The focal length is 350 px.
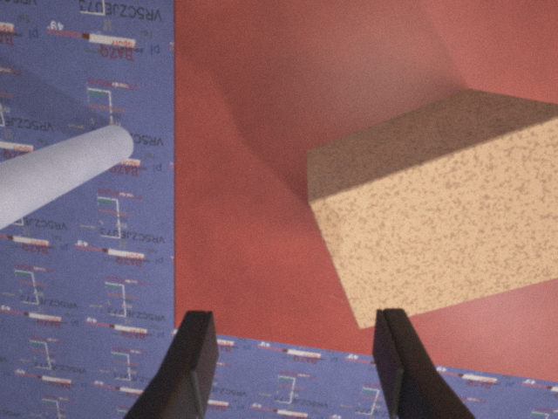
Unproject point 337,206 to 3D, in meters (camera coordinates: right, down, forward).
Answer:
(0.026, -0.001, 0.153)

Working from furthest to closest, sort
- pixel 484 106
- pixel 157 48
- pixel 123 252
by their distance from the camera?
pixel 123 252 → pixel 157 48 → pixel 484 106

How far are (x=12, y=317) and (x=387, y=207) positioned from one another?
1402 millimetres

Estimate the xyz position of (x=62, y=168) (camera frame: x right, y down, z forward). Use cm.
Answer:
(-39.0, -7.3, 63.4)

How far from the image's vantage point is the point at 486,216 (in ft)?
0.493

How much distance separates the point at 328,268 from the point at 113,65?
79.0 centimetres

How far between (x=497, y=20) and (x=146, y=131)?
2.692 ft

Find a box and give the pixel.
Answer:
(440, 203)

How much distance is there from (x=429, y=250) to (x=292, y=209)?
11.8 cm

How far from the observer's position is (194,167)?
25.2 cm

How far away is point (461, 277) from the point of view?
0.162m

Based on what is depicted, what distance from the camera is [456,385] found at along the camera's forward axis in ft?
3.743

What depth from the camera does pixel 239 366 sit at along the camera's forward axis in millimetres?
1170

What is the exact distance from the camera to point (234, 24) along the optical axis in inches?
8.43

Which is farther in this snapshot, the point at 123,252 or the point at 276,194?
the point at 123,252

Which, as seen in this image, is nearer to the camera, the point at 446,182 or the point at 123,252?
the point at 446,182

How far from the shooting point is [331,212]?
6.07 inches

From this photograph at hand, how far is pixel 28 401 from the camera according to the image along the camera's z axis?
1.309 meters
